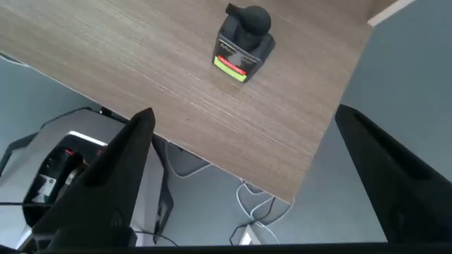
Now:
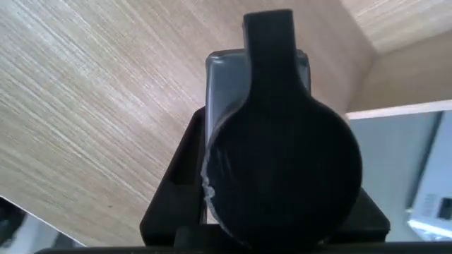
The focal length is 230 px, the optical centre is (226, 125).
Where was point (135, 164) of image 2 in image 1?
[194, 91]
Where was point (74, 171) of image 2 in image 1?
[158, 101]
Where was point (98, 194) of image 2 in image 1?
[176, 113]
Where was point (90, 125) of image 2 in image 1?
[161, 70]
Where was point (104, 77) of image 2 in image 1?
[162, 37]
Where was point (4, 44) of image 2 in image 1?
[104, 31]
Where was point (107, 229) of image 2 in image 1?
[186, 135]
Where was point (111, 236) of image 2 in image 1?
[189, 140]
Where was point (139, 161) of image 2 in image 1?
[196, 88]
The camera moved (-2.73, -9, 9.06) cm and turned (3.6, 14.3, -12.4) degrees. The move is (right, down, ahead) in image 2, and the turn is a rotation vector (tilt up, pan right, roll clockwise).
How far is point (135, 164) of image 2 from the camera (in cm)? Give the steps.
Same point in image 1: (194, 91)
Lens distortion: small
Without the rotation = (194, 91) rotated by (-3.6, -14.3, 12.4) degrees = (140, 91)
Parallax in y = 91 - 164 = -73 px
Pixels from centre = 91 - 125 = -34 px
Depth = (focal length * move down - pixels from centre * move ahead) / parallax = (230 * (-9) - (-34) * 9.06) / (-73) = (-2070 - (-308.04)) / (-73) = -1761.96 / (-73) = 24.1 cm
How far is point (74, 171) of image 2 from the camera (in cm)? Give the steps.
Same point in image 1: (158, 101)
Lens distortion: small
Without the rotation = (158, 101) rotated by (-3.6, -14.3, 12.4) degrees = (97, 92)
Parallax in y = 92 - 171 = -79 px
Pixels from centre = 92 - 125 = -33 px
Depth = (focal length * move down - pixels from centre * move ahead) / parallax = (230 * (-9) - (-33) * 9.06) / (-79) = (-2070 - (-298.98)) / (-79) = -1771.02 / (-79) = 22.4 cm
